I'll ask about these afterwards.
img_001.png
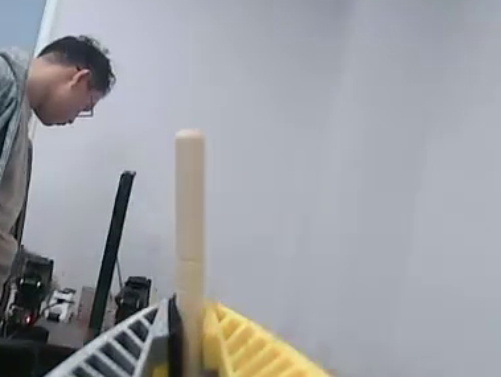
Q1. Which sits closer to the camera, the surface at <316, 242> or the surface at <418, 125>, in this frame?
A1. surface at <418, 125>

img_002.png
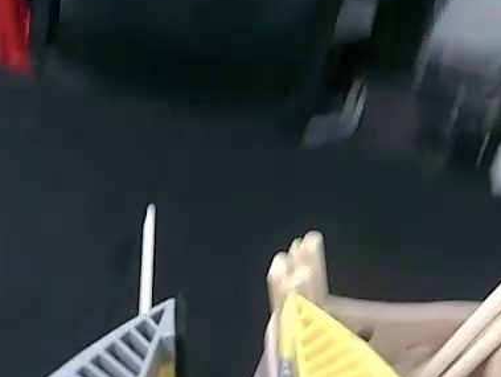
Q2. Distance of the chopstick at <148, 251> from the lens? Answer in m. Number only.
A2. 0.39

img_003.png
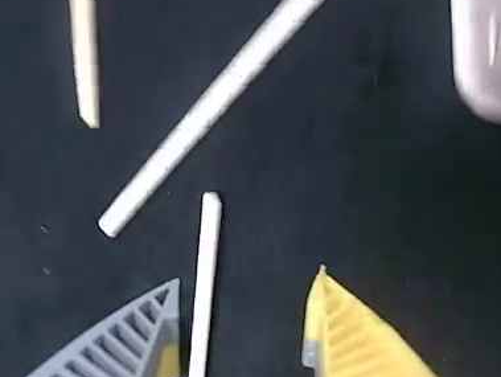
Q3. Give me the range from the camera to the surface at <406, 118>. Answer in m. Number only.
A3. 0.22

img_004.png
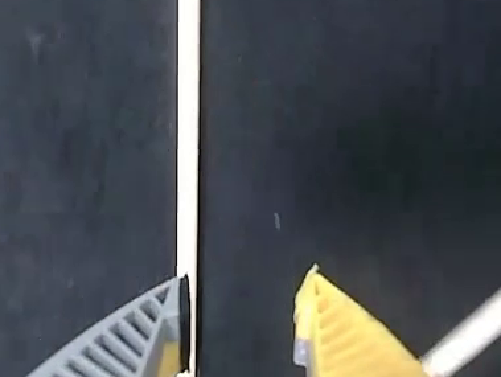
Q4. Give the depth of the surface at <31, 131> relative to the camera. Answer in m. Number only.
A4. 0.17

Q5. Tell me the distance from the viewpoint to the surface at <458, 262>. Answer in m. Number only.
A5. 0.18

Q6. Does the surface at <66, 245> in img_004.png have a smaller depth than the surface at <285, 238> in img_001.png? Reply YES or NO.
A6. YES

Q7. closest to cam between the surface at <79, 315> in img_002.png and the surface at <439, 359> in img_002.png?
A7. surface at <439, 359> in img_002.png

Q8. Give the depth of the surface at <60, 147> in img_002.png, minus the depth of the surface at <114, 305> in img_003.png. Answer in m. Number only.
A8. 0.20

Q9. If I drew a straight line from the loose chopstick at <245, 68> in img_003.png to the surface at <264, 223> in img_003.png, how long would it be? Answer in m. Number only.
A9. 0.06

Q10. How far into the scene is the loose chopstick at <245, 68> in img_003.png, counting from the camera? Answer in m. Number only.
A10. 0.22

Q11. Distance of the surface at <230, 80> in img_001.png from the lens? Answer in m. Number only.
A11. 1.81

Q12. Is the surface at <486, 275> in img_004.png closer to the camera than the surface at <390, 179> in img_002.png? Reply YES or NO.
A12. YES

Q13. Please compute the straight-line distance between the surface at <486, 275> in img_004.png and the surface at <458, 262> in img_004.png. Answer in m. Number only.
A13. 0.01

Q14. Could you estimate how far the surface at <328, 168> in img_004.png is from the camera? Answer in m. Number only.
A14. 0.17

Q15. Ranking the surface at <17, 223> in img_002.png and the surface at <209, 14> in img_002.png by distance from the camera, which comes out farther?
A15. surface at <209, 14> in img_002.png

